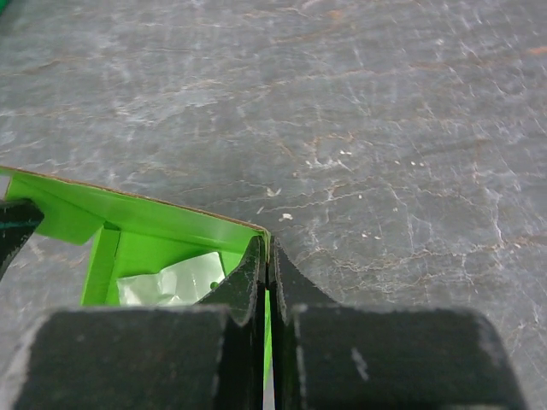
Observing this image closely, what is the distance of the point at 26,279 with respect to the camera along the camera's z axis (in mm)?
275

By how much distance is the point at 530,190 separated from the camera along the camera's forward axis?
0.272 meters

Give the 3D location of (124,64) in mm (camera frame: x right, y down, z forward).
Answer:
(-147, -141, 331)

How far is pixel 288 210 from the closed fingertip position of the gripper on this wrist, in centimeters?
13.1

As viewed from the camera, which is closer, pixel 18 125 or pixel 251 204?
pixel 251 204

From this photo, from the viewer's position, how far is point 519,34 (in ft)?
1.034

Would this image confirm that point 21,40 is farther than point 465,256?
Yes

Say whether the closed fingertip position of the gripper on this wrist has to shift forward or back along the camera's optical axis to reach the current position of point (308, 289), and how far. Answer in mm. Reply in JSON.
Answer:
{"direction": "back", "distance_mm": 59}

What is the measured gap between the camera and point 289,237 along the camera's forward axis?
0.894 ft

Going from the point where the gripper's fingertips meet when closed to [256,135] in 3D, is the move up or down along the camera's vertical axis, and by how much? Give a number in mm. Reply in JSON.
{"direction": "up", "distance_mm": 81}

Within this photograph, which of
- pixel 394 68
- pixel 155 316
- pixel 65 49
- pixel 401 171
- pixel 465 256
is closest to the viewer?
pixel 155 316

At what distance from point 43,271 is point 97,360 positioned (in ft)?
0.997

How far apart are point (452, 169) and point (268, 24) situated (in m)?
0.224

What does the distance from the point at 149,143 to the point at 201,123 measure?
5.1cm

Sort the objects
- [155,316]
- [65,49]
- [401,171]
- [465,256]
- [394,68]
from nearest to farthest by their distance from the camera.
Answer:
[155,316], [465,256], [401,171], [394,68], [65,49]

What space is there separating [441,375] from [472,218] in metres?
0.280

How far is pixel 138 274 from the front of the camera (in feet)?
0.782

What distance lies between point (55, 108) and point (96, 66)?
0.057 meters

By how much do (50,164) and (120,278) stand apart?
0.147 metres

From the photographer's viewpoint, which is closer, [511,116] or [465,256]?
[465,256]

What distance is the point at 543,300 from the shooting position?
24.8 cm

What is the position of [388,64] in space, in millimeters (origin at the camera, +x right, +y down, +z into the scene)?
(110, -133, 313)

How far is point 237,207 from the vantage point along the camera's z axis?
282mm

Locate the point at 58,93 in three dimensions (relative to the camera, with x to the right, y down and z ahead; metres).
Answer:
(-0.210, -0.110, 0.326)

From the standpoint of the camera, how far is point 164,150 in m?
0.301

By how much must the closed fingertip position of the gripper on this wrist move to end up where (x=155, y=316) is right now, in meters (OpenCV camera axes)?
(-0.010, -0.007, -0.115)

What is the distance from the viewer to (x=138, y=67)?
1.078 feet
